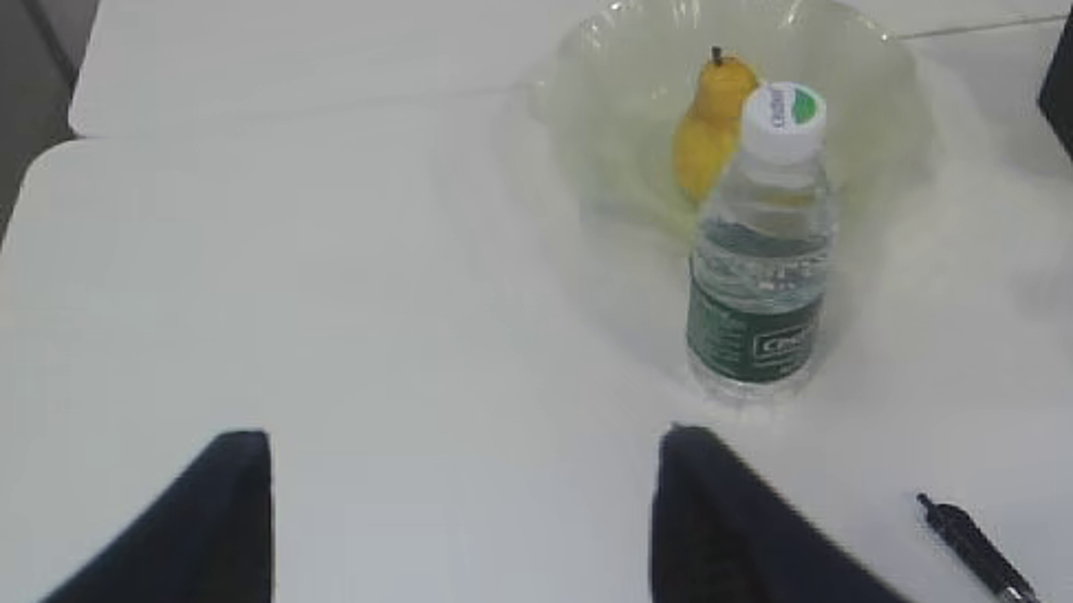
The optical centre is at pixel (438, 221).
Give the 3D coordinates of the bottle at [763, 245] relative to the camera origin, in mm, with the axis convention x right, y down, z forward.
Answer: 135, 10, 453
